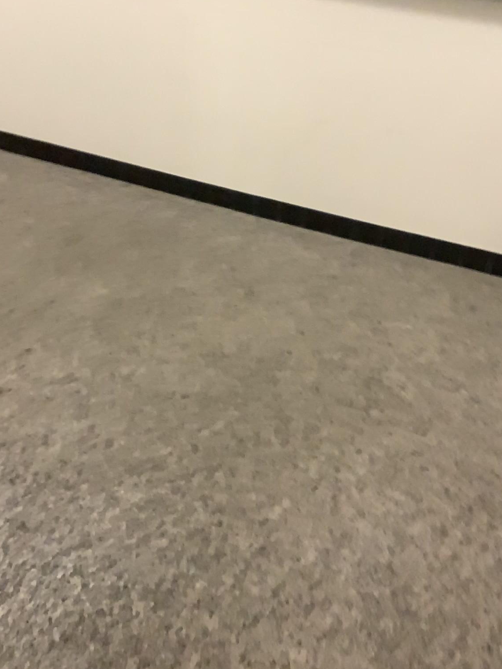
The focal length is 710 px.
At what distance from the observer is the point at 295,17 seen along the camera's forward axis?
2151 mm

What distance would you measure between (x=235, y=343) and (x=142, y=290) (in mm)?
417

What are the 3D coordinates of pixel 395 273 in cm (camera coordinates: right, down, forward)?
(52, -22, 258)

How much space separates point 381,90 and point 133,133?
100 cm

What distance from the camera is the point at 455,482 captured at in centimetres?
198

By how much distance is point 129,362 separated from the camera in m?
2.25

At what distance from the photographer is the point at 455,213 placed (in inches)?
95.3

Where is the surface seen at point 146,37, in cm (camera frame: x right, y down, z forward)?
(-36, -103, 239)

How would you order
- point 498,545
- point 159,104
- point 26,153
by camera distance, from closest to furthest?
point 498,545, point 159,104, point 26,153

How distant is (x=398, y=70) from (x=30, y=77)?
1.44 meters

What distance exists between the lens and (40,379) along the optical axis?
2194 mm

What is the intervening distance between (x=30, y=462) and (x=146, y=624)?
573mm

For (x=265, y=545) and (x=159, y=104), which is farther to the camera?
(x=159, y=104)

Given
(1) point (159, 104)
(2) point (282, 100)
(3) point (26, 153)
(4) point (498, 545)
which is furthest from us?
(3) point (26, 153)

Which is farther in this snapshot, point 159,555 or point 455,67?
point 455,67

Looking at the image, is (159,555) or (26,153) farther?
(26,153)

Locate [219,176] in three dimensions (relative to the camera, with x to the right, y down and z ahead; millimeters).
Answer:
(-121, -604, 2679)

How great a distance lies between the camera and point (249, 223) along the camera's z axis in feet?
9.07

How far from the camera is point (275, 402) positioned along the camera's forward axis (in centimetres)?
216

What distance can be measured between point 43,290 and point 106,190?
2.00 feet

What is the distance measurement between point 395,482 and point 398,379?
373 millimetres

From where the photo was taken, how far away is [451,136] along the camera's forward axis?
224 cm

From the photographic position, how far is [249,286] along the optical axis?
2.52 metres
